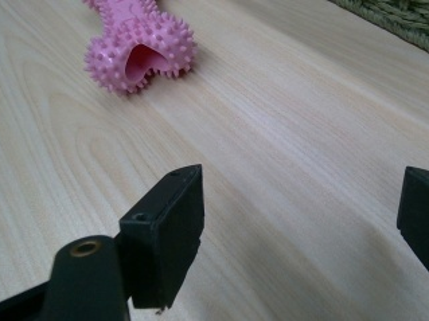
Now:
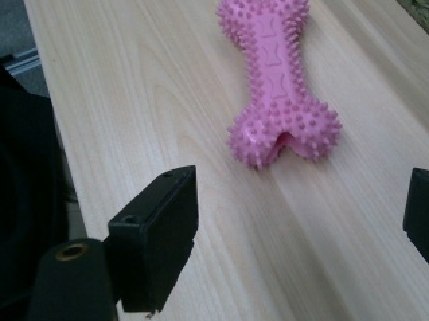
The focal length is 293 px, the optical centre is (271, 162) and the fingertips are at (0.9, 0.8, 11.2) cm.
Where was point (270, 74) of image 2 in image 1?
[119, 6]
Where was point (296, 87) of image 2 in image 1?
[145, 10]
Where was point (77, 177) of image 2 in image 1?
out of view
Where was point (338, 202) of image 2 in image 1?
[210, 103]
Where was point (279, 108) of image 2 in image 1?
[128, 26]
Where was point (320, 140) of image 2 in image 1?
[177, 48]
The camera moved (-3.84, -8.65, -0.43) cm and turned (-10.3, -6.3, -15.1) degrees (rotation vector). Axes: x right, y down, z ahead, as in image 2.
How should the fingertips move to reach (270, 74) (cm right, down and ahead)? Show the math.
Match in image 1: (119, 6)
Lens distortion: small
With the camera's turn undone = (119, 6) rotated by (10.3, 6.3, 15.1) degrees = (196, -95)
Disparity in y = -95 - 74 = -169 px
Pixels from centre = -95 - 162 = -257 px
Depth = (focal length × move down - pixels from centre × move ahead) / disparity = (293 × (-8.65) - (-257) × (-0.43)) / (-169) = (-2534.45 - 110.51) / (-169) = -2644.96 / (-169) = 15.7 cm
Right of the camera = (x - centre x) × depth / focal length = (270 - 271) × 15.7 / 293 = -0.1 cm
Down from the camera = (y - centre y) × depth / focal length = (74 - 162) × 15.7 / 293 = -4.7 cm
Offset = (right, down, depth) - fingertips = (-0.1, -4.7, 15.7) - (0.9, 0.8, 11.2) = (-1.0, -5.5, 4.5) cm
Between the fingers? no
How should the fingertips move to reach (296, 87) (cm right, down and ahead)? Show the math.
Match in image 1: (145, 10)
Lens distortion: small
With the camera's turn undone = (145, 10) rotated by (10.3, 6.3, 15.1) degrees = (222, -84)
Disparity in y = -84 - 87 = -171 px
Pixels from centre = -84 - 162 = -246 px
Depth = (focal length × move down - pixels from centre × move ahead) / disparity = (293 × (-8.65) - (-246) × (-0.43)) / (-171) = (-2534.45 - 105.78) / (-171) = -2640.23 / (-171) = 15.4 cm
Right of the camera = (x - centre x) × depth / focal length = (296 - 271) × 15.4 / 293 = 1.3 cm
Down from the camera = (y - centre y) × depth / focal length = (87 - 162) × 15.4 / 293 = -3.9 cm
Offset = (right, down, depth) - fingertips = (1.3, -3.9, 15.4) - (0.9, 0.8, 11.2) = (0.4, -4.7, 4.2) cm
Between the fingers? no
